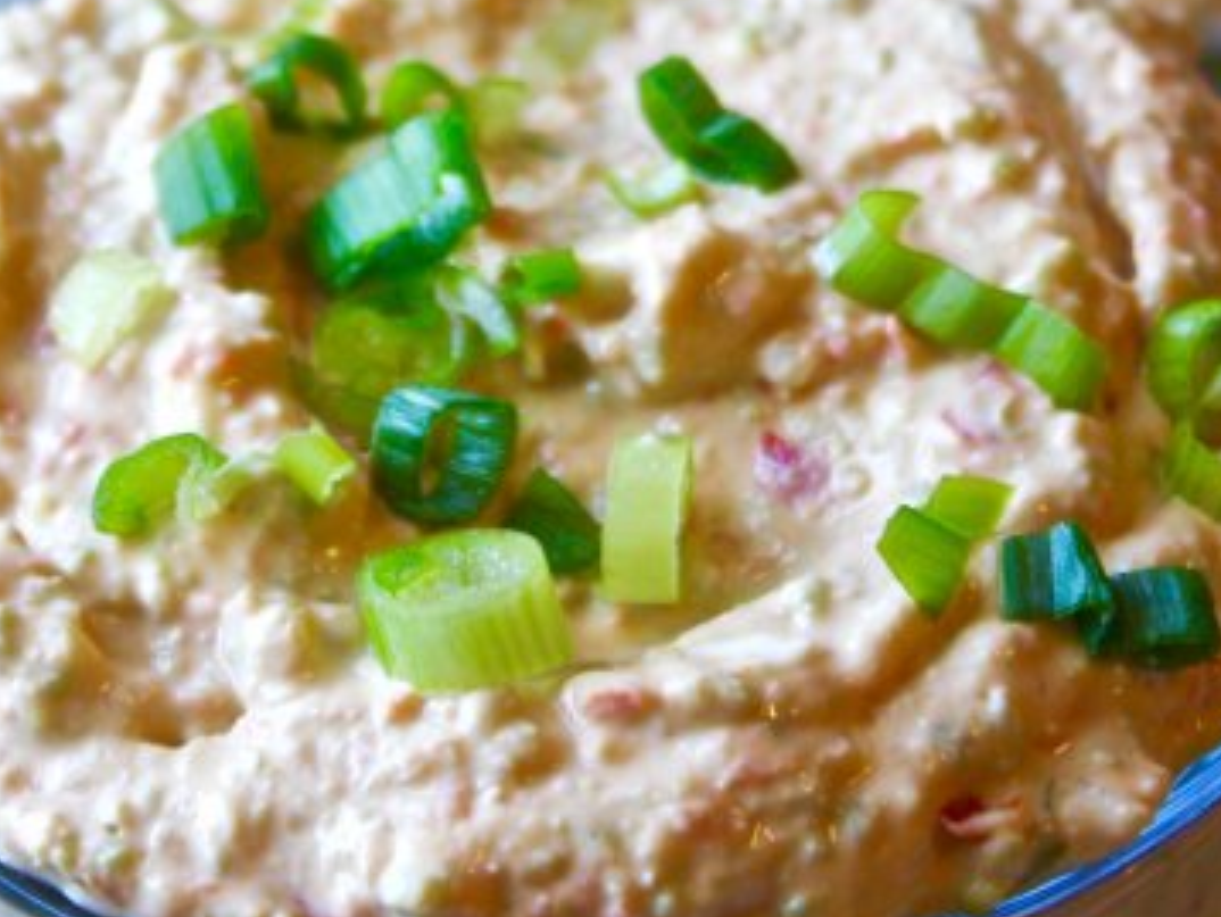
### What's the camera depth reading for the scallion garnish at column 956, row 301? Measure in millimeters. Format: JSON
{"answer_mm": 288}

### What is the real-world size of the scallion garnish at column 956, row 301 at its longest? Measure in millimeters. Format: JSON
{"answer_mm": 19}

